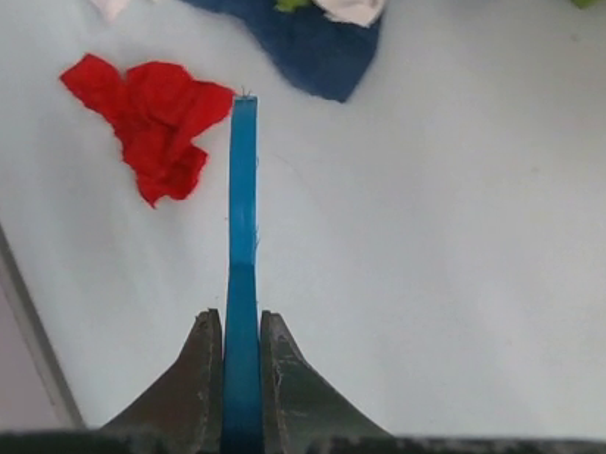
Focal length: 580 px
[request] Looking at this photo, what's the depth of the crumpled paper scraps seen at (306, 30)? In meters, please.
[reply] 0.32 m
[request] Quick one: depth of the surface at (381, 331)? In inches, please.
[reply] 14 in
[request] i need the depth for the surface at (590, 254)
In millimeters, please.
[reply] 329 mm
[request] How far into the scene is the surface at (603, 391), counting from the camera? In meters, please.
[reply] 0.34 m
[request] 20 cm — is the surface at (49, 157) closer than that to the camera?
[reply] No
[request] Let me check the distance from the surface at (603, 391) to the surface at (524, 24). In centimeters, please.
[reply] 21 cm
